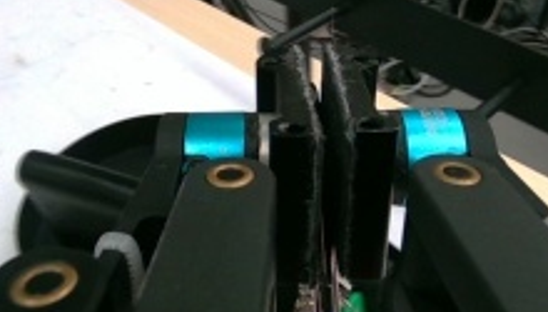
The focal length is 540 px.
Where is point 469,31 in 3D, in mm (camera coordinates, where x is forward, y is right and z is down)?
(170, 62, -40)

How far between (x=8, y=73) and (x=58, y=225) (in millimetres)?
253

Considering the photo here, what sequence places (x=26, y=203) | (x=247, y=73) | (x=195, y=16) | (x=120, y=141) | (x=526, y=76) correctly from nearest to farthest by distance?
1. (x=526, y=76)
2. (x=26, y=203)
3. (x=120, y=141)
4. (x=247, y=73)
5. (x=195, y=16)

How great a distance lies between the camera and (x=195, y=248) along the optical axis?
0.063m

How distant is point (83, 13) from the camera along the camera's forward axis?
557mm

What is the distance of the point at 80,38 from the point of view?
0.523m

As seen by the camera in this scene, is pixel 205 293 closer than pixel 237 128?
Yes

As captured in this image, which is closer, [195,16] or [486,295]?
[486,295]

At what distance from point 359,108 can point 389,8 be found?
107mm

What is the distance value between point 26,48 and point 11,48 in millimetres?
15

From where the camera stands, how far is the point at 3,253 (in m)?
0.348

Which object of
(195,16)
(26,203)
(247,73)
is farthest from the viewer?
(195,16)

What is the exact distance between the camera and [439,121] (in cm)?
9.3

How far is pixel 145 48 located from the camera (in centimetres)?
50.6

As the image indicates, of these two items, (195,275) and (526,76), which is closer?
(195,275)

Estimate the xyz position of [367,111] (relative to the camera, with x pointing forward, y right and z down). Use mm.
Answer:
(90, 16, -8)

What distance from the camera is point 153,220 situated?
0.265 ft

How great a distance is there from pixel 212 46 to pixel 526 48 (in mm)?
388

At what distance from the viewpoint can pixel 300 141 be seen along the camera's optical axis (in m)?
0.086

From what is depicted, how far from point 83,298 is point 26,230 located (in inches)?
11.88

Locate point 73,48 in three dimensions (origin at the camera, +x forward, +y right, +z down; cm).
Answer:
(51.2, -19.2, -10.3)

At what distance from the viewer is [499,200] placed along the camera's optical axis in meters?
0.070

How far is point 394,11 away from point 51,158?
18.3cm
